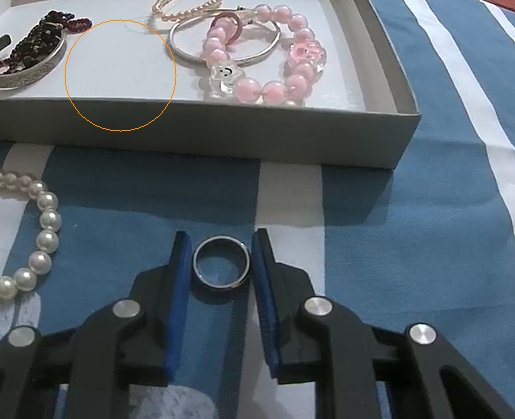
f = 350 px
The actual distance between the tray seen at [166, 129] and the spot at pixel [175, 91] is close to 5 centimeters.
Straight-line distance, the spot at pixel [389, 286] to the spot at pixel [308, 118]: 7 centimeters.
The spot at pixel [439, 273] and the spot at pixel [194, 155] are 12 centimeters apart.
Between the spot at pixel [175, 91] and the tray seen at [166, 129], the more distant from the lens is the spot at pixel [175, 91].
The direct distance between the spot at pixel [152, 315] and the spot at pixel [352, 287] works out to 8 centimeters.
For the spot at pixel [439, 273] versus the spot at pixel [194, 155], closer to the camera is the spot at pixel [439, 273].
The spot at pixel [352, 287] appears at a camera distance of 12 centimeters.
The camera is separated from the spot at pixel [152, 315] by 8 centimeters.
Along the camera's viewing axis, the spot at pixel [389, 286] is 13 centimeters out.
